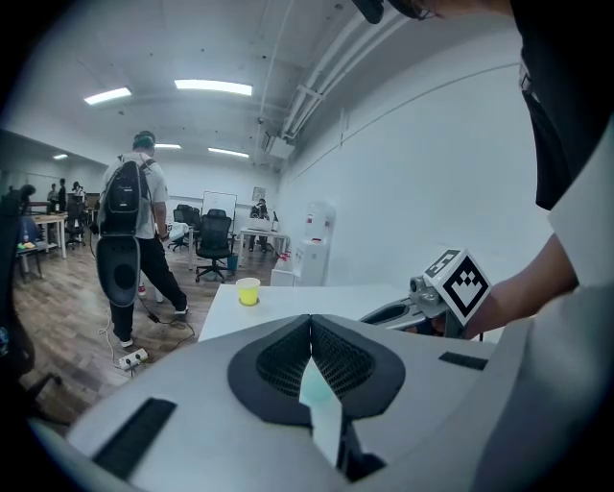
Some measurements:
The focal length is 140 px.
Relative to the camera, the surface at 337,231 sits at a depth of 152.3 cm.
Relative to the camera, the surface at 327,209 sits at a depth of 158.3 cm.
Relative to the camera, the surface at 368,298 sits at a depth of 60.1 cm.
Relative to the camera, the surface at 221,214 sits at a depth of 231.2 cm.
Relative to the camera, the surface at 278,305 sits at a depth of 45.6 cm.
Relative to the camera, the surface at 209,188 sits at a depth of 431.0 cm.
